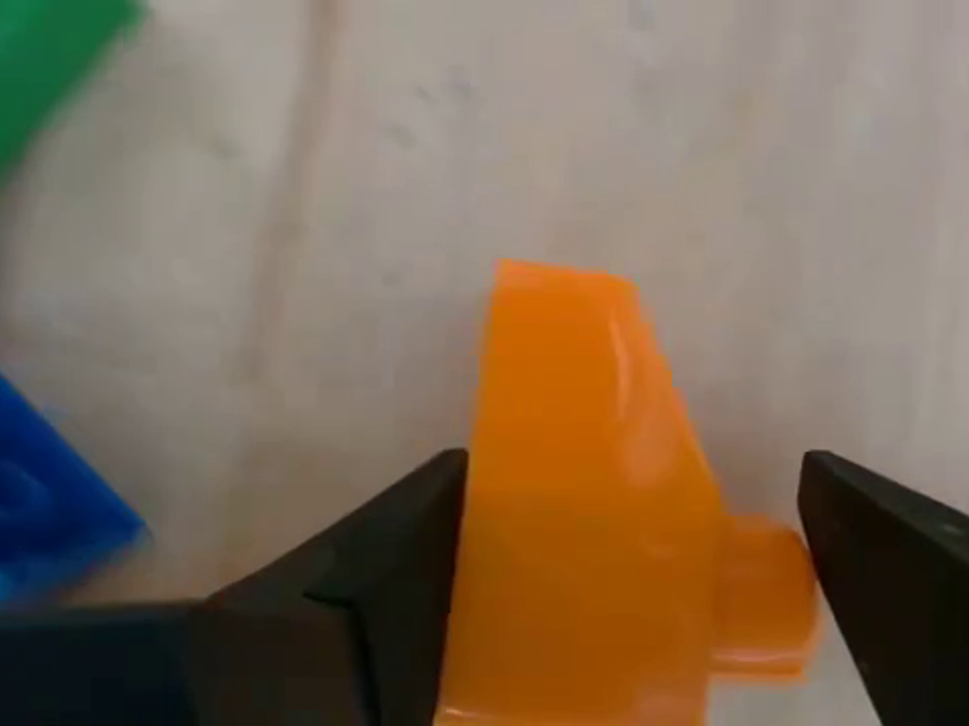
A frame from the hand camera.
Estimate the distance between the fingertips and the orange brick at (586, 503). About 1.7 cm from the orange brick at (586, 503).
